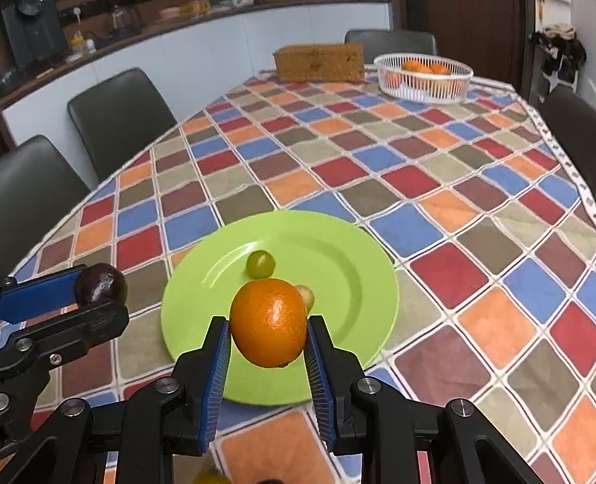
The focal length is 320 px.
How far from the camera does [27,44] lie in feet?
2.55

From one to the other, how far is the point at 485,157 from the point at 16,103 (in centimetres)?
122.0

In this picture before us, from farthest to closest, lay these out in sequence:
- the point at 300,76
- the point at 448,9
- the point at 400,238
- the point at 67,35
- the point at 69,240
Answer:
the point at 448,9
the point at 67,35
the point at 300,76
the point at 69,240
the point at 400,238

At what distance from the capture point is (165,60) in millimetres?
1177

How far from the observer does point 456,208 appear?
0.38 metres

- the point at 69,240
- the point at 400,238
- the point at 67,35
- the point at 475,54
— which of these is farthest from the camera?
the point at 475,54

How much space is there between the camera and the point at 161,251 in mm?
376

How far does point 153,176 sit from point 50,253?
0.762 feet

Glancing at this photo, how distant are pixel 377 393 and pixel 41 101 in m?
1.16

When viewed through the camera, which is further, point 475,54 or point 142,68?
point 475,54

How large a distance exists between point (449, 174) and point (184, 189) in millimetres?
412

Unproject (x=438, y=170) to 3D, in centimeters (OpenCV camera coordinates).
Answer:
(21.5, -10.7, 44.8)

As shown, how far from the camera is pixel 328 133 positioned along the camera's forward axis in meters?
0.57

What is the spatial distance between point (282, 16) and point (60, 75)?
4.525 feet

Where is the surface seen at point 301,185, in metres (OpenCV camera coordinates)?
(0.006, -0.079, 0.448)

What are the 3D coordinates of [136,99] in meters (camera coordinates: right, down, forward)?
(-0.589, -0.535, 0.994)

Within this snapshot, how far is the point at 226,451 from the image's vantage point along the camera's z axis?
0.657 ft

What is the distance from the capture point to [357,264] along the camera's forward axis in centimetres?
31.1

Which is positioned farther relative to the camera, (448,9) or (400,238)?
(448,9)

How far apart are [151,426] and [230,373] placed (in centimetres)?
18.9

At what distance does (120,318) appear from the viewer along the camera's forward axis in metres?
0.12

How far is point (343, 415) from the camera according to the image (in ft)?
0.24

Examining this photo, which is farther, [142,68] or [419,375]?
[142,68]
